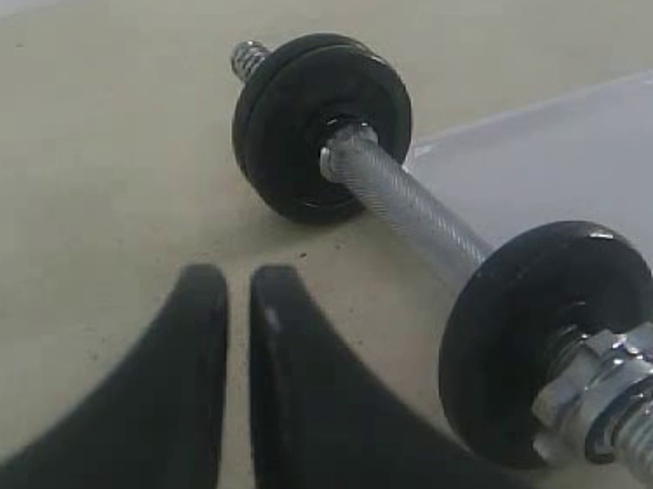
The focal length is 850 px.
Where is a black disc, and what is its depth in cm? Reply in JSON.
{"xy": [323, 80], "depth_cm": 41.0}
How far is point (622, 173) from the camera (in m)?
0.452
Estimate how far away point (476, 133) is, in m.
0.493
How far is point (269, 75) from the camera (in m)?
0.411
